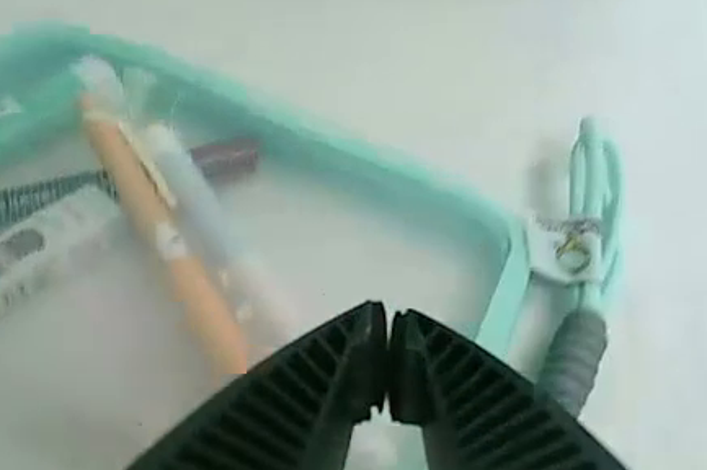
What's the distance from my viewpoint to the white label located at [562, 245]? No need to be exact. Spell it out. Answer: two hundred seventy-nine millimetres
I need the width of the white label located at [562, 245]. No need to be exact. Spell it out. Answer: twenty-six millimetres
